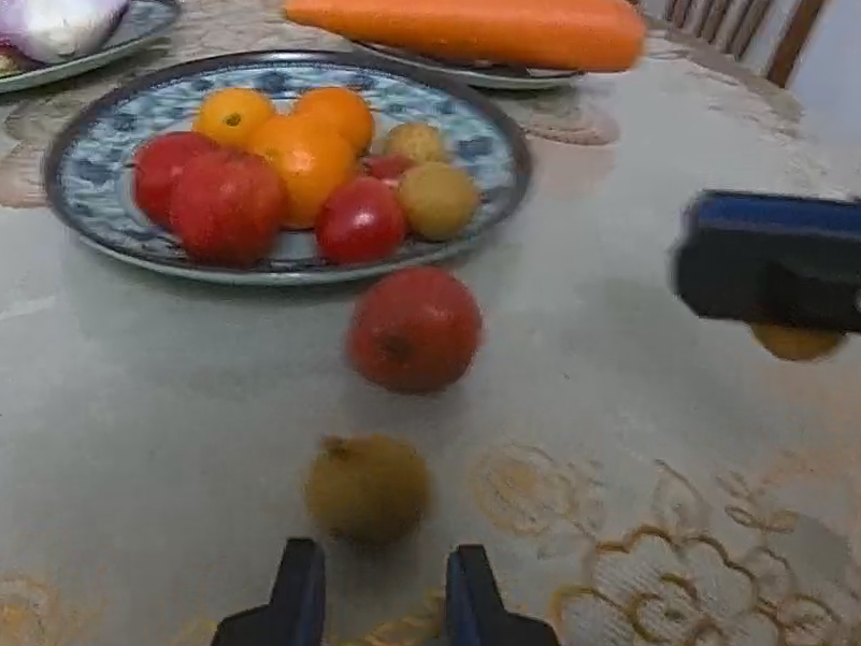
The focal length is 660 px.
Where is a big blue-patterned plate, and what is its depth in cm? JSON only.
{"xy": [86, 170], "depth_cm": 21.3}
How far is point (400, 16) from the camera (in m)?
0.28
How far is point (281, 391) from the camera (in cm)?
16.4
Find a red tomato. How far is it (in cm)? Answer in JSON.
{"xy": [158, 164], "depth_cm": 17.6}
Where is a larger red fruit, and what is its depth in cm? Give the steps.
Position in the image: (415, 330)
Edges: (387, 387), (444, 272)
Size in the image = sqrt((444 - 387)^2 + (387 - 272)^2) = 128 px
Real size: about 3.1 cm
Depth = focal length * real size / size in the image = 660 * 3.1 / 128 = 16.0 cm
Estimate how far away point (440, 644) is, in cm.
12.3
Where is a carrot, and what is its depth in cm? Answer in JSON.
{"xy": [558, 29], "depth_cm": 27.9}
